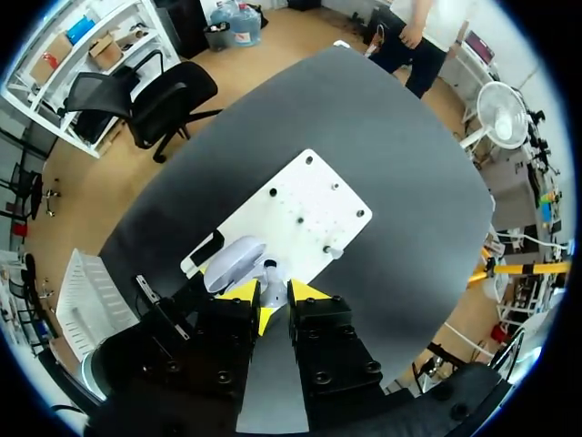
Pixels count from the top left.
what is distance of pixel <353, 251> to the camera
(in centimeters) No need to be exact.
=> 30 cm
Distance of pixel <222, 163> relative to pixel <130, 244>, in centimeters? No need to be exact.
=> 25 cm
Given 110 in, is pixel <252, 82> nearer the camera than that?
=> yep
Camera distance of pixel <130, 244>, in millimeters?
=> 299 mm
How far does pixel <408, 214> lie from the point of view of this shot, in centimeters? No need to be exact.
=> 30 cm
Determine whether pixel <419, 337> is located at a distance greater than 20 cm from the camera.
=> yep
